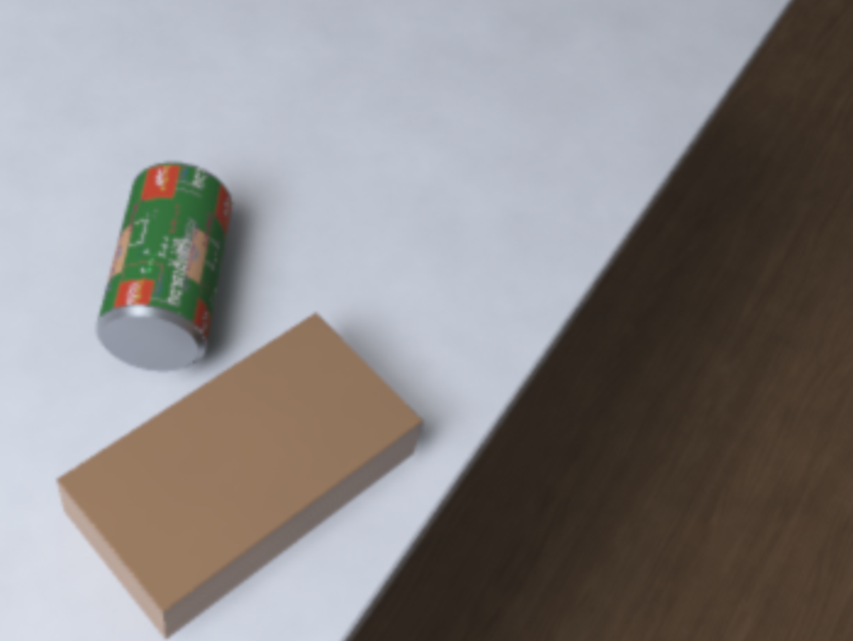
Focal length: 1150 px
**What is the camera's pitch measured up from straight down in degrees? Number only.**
37

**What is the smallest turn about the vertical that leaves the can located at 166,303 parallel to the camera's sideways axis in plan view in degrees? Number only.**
88

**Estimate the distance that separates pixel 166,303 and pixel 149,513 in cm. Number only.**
12

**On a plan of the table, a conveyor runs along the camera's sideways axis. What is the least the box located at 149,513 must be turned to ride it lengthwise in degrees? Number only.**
43

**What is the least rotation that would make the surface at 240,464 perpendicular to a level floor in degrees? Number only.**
90

